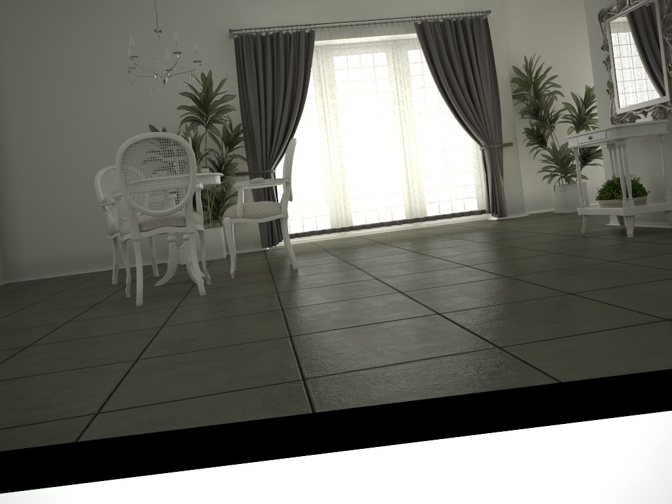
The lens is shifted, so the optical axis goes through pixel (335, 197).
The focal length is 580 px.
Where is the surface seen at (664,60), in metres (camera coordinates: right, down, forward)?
(2.37, -0.99, 4.18)

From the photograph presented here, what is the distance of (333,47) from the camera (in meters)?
7.24

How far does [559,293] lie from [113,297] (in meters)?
3.08

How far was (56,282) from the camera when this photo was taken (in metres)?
5.98

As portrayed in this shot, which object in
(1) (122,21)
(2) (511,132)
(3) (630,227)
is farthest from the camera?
(2) (511,132)

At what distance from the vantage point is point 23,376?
216 cm

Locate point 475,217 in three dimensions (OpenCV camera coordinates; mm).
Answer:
(1863, 271, 7739)

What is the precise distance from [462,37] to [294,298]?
16.7ft

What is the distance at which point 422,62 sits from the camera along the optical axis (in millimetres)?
7388

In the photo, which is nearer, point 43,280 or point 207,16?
point 43,280

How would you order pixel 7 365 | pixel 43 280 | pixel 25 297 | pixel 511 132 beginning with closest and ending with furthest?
pixel 7 365 < pixel 25 297 < pixel 43 280 < pixel 511 132

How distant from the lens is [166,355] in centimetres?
222

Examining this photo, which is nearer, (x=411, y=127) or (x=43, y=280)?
(x=43, y=280)

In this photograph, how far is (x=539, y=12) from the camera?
7.99 metres

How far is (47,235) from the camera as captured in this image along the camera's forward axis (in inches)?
265

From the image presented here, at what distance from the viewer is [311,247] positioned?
258 inches

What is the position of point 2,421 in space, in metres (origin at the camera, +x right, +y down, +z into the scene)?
(-0.95, 0.64, 1.66)

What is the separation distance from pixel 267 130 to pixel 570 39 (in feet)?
14.7

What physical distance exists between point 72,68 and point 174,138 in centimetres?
398

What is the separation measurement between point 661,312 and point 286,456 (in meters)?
1.38

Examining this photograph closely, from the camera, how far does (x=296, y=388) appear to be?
164 cm

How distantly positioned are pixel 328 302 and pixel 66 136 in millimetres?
5092

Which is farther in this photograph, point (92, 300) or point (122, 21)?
point (122, 21)
